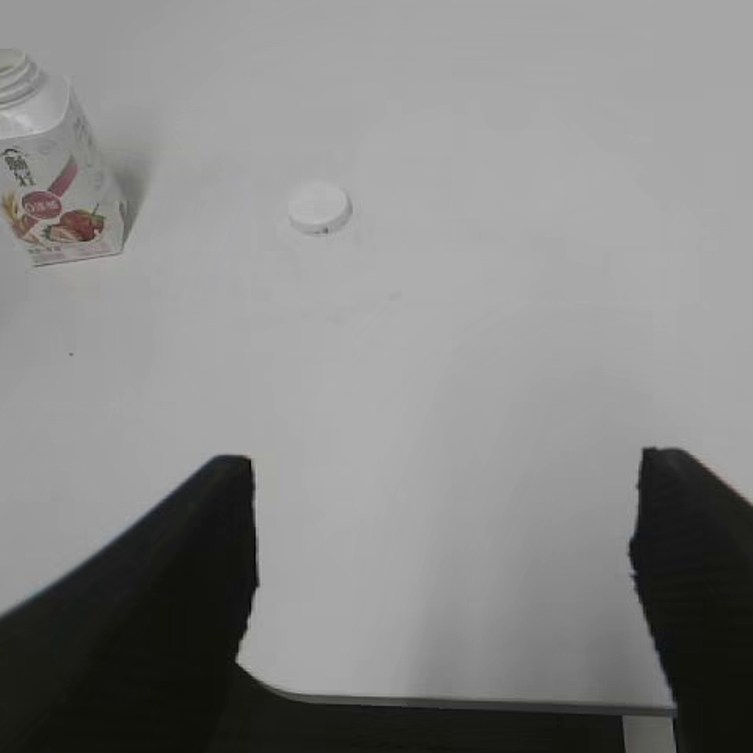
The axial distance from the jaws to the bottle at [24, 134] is 28.5cm.
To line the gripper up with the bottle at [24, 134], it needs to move 19.7cm to the left.
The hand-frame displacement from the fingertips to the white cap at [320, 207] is 7.0cm to the left, 4.2cm down and 35.9cm forward.
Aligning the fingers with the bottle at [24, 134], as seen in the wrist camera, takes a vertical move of 1.3cm up.
